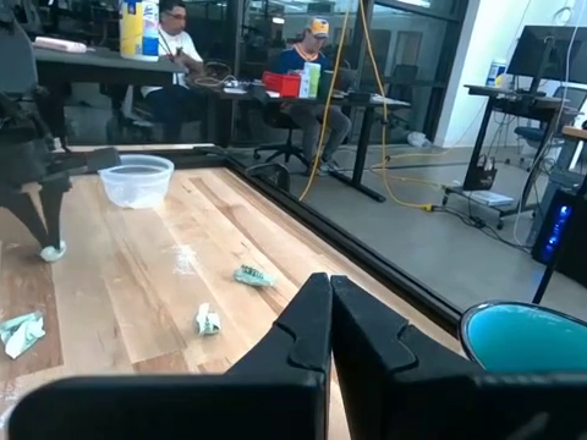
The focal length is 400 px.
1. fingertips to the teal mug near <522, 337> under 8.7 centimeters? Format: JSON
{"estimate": false}
